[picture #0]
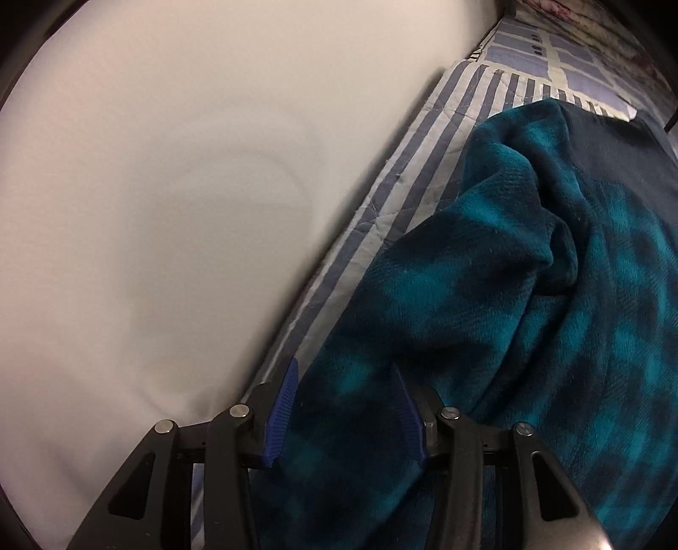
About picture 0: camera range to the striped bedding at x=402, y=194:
190 millimeters
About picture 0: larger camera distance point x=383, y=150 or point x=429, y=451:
point x=383, y=150
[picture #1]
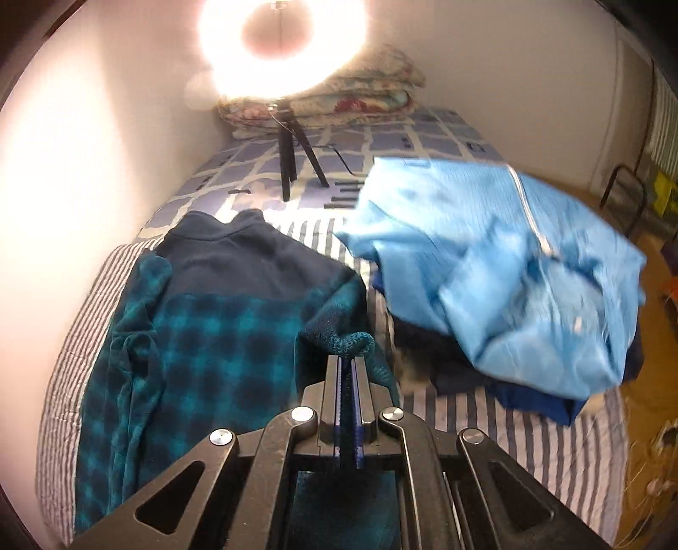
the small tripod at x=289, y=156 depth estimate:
445 millimeters
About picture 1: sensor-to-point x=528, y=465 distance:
145 millimeters
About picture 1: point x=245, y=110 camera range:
764 millimeters
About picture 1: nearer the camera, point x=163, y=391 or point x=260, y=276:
point x=163, y=391
